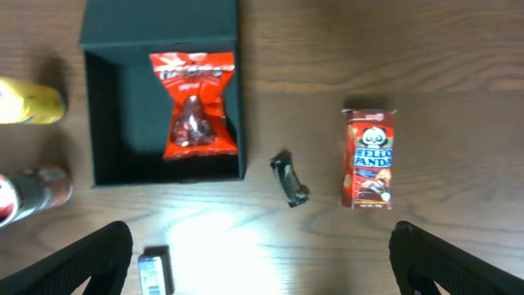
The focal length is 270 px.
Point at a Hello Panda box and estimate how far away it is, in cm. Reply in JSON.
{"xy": [370, 130], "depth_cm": 36.9}
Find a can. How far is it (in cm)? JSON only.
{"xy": [35, 189], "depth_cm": 35.1}
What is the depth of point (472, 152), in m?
0.42
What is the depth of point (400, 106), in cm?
41.7
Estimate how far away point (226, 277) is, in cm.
43.1
